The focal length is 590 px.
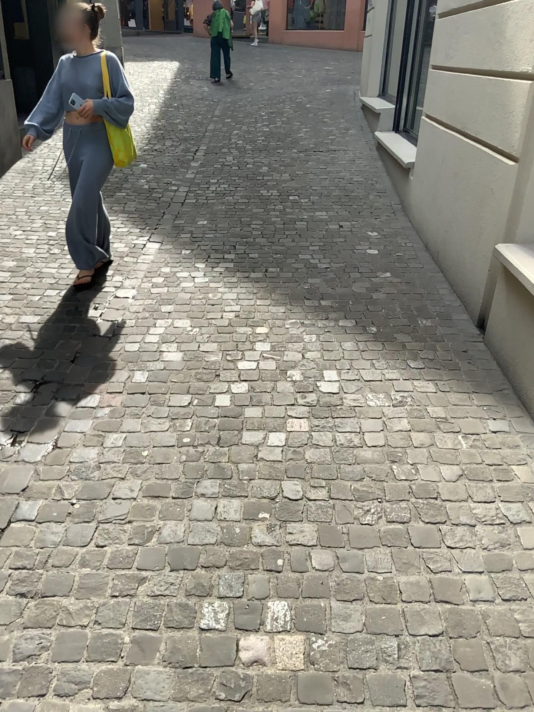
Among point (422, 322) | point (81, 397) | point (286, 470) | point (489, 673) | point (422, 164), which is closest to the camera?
point (489, 673)

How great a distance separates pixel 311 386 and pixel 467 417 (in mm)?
716

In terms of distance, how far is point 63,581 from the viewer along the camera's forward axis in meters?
1.81

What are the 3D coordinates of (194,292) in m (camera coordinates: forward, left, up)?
(3.89, 0.47, 0.37)

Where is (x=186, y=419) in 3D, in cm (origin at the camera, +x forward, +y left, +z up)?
(259, 35, -31)

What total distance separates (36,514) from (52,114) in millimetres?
2668

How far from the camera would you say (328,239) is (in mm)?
4859

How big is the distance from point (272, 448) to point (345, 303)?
1.54m

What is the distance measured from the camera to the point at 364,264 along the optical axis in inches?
171

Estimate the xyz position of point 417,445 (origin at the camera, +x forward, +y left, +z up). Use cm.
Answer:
(242, -62, -39)

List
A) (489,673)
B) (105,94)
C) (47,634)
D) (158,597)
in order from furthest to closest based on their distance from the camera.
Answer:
(105,94) → (158,597) → (47,634) → (489,673)

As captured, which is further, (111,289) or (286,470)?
(111,289)

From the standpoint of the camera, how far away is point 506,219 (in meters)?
3.03

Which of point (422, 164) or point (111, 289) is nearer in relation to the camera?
point (111, 289)

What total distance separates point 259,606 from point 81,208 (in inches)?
113

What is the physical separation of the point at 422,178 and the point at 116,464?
12.1ft

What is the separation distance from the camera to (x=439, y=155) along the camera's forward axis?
14.5 ft

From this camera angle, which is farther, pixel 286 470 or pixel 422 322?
pixel 422 322

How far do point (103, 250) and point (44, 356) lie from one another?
1.02 meters

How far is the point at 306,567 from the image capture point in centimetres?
186

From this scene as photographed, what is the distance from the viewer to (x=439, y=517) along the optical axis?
205cm

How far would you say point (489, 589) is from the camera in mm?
1788

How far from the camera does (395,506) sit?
211cm
